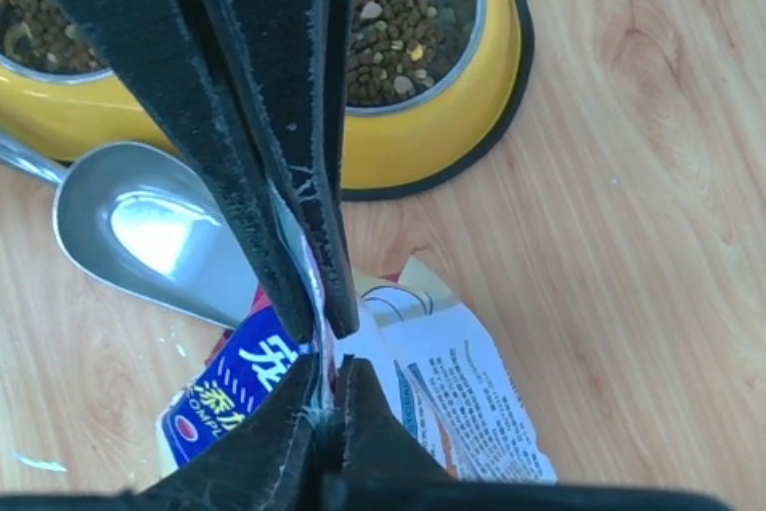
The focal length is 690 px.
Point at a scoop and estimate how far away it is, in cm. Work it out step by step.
Position in the image: (143, 233)
Opposite edges: (68, 256), (111, 143)
Span in pixels = √((111 - 68)² + (256 - 143)²) = 121 px
Real span ≈ 6.8 cm
Distance from the camera = focal length · real span / span in pixels = 690 · 6.8 / 121 = 38.8 cm
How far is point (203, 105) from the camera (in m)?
0.104
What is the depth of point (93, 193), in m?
0.401
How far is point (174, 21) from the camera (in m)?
0.095
